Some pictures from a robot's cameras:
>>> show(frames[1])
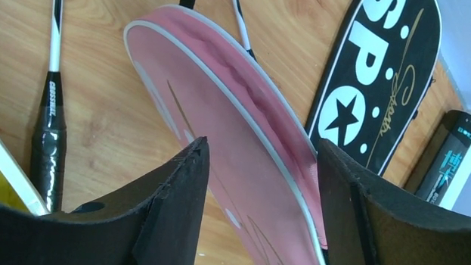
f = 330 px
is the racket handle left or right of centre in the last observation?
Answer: left
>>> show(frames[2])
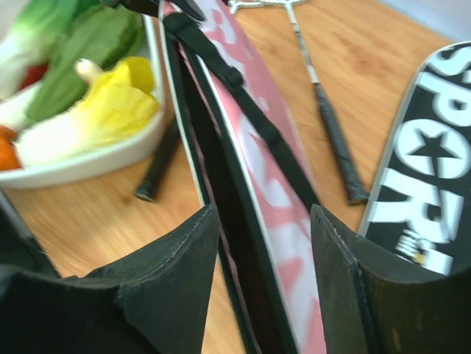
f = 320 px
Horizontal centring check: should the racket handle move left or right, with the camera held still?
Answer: left
